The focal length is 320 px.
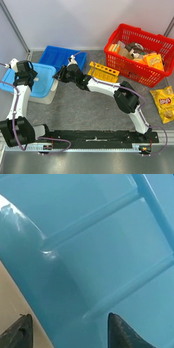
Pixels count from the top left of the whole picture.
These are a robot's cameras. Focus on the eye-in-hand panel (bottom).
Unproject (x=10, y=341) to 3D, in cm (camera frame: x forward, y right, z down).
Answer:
(10.7, -2.6, 2.8)

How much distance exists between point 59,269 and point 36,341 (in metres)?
0.037

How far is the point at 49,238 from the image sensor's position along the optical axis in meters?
0.158

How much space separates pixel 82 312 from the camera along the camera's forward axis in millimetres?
160

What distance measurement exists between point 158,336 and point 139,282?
0.032 m

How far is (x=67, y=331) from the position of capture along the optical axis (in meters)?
0.156

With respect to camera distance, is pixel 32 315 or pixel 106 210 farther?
pixel 106 210

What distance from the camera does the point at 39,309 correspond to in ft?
0.497

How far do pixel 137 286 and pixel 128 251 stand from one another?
19 millimetres

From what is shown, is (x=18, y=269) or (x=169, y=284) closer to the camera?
(x=18, y=269)

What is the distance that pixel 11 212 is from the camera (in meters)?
0.152

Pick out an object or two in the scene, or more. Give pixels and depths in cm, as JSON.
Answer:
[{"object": "lid", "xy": [77, 209], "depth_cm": 16.6}]

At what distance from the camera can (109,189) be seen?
0.174 metres

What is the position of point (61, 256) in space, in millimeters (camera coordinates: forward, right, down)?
(159, -13, -2)

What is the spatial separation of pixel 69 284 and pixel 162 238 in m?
0.061

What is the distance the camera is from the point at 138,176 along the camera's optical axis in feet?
0.586

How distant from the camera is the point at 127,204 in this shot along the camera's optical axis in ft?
0.581
